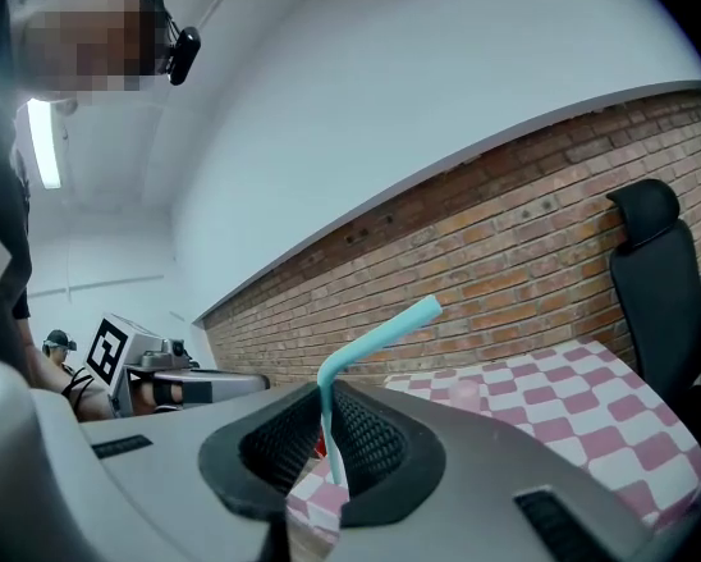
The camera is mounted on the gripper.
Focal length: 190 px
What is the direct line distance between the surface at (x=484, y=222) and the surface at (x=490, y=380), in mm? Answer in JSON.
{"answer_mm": 507}
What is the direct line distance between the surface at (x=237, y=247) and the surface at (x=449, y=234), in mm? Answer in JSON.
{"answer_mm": 1177}
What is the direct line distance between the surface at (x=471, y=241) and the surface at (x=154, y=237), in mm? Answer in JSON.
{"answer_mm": 3338}
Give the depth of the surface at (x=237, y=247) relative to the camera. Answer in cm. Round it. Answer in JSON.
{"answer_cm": 112}
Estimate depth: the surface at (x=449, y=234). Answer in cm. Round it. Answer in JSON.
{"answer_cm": 65}
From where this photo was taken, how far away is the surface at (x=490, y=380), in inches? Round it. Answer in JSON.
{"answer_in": 20}
